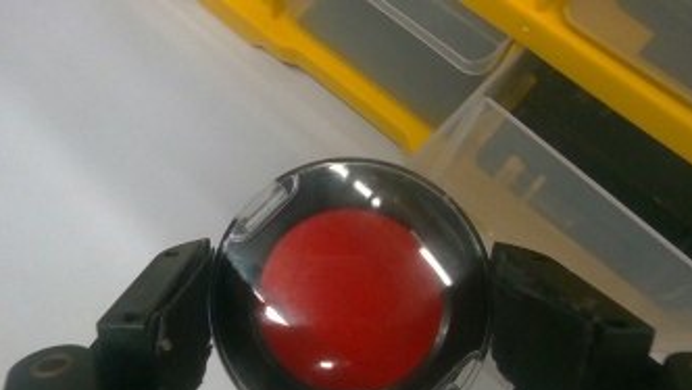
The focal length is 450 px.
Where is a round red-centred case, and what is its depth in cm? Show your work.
Location: (353, 303)
Edges: (211, 302), (488, 302)
Size in pixels = 488 − 211 = 277 px
True size ≈ 5.2 cm
Distance from the camera = focal length × true size / size in pixels = 450 × 5.2 / 277 = 8.4 cm
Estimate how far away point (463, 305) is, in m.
0.08
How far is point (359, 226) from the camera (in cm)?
8.3
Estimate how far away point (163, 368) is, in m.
0.07
